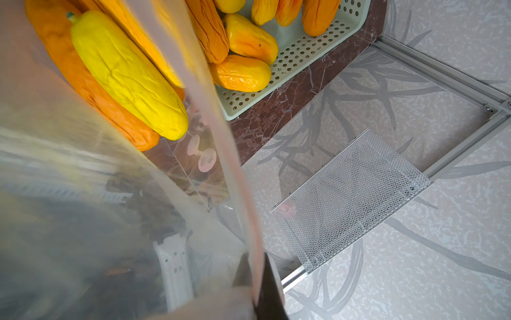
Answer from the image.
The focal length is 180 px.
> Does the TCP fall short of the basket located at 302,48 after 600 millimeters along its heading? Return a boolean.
false
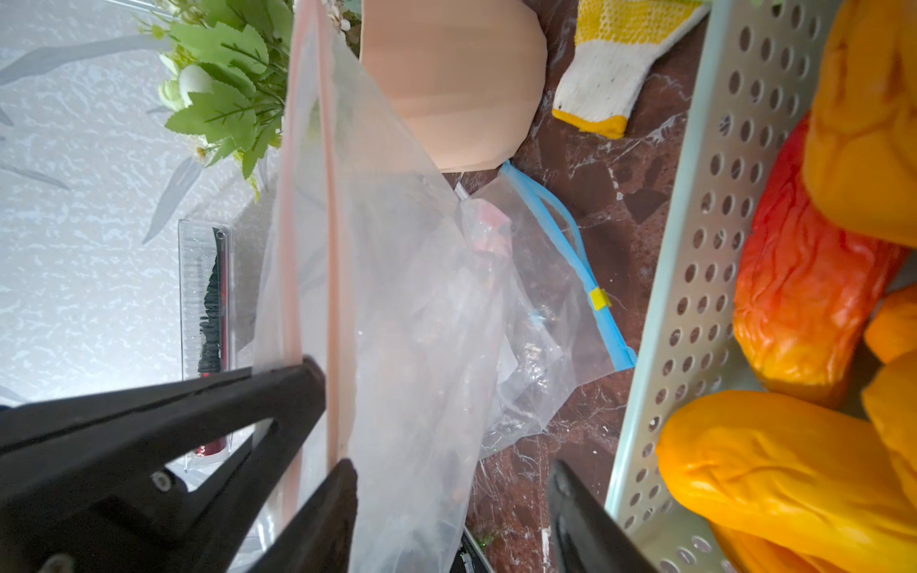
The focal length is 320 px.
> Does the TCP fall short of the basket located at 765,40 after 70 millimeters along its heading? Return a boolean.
true
